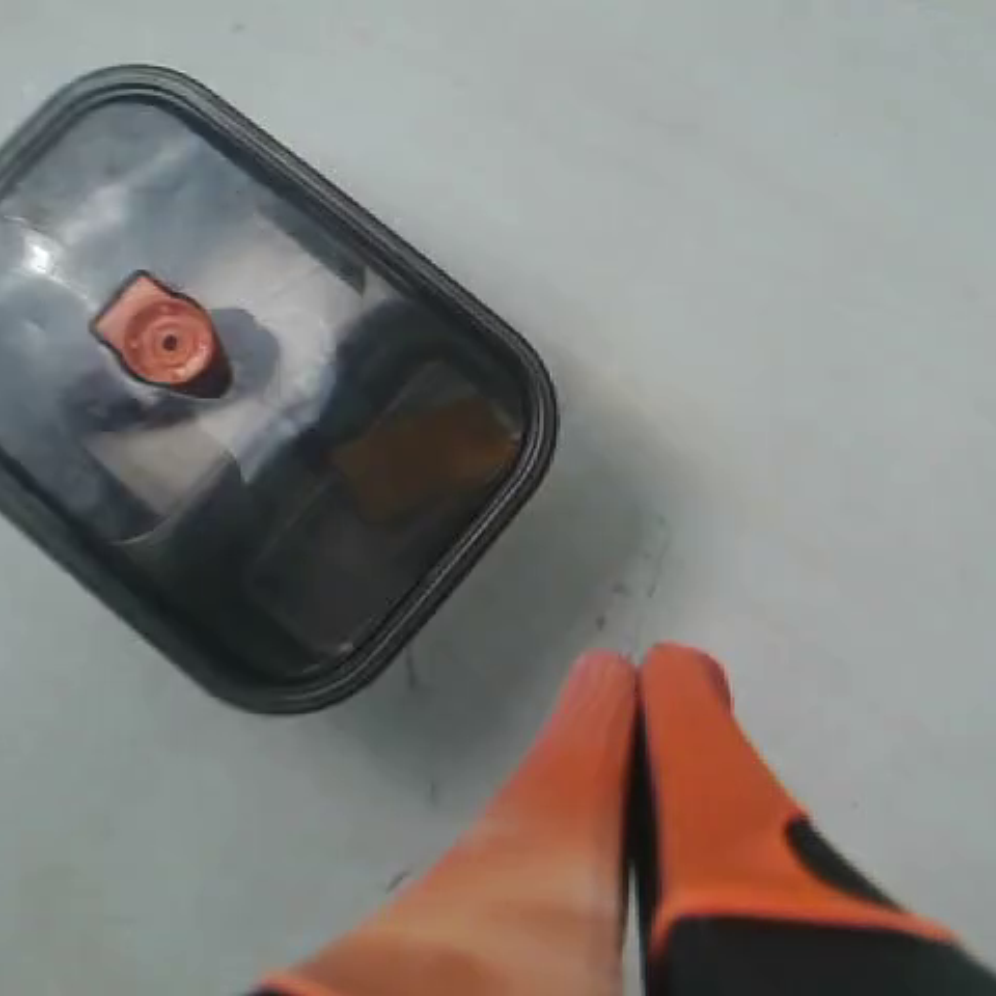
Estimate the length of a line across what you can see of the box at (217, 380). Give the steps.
Actual span ≈ 14.8 cm
Endpoints: (64, 569), (359, 206)
Span in pixels = √((359 - 64)² + (569 - 206)²) = 468 px
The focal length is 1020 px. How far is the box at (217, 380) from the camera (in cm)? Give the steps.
Depth = focal length · actual span / span in pixels = 1020 · 14.8 / 468 = 32.3 cm
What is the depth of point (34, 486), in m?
0.331
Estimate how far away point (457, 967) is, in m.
0.060
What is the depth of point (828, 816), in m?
0.376
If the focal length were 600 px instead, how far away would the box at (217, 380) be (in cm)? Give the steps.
Depth = focal length · actual span / span in pixels = 600 · 14.8 / 468 = 19.0 cm
